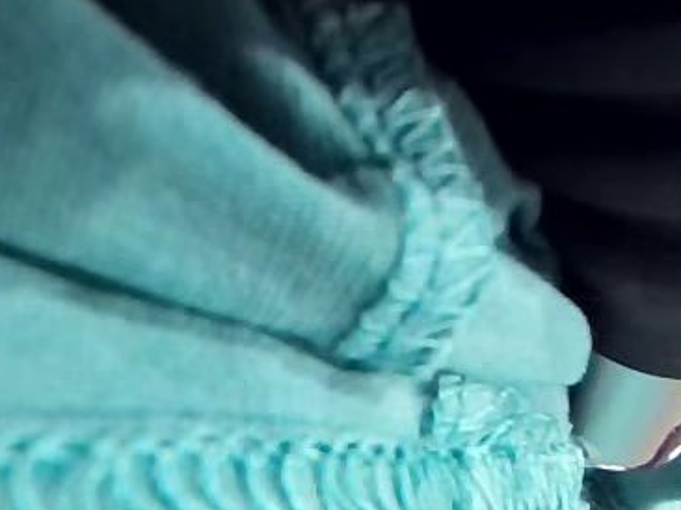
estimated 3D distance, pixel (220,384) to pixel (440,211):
3 cm
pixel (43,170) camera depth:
5 cm
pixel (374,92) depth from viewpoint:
6 cm
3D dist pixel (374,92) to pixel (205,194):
2 cm
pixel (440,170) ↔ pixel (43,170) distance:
4 cm
